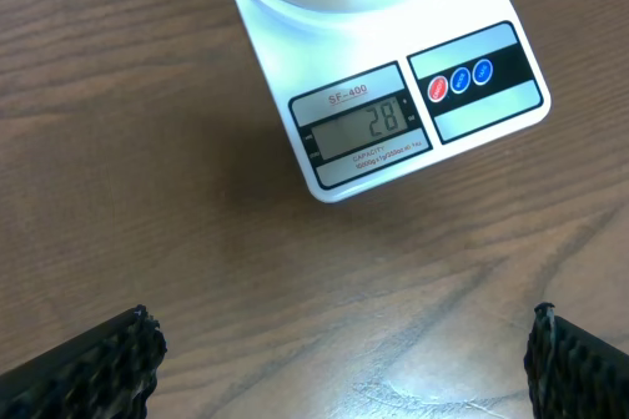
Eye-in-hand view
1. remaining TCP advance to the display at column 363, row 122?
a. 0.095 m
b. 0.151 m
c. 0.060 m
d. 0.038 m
b.
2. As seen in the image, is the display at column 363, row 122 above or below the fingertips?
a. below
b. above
b.
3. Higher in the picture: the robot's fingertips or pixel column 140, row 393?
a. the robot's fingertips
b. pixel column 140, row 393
a.
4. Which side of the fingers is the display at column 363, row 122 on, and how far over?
0.011 m to the right
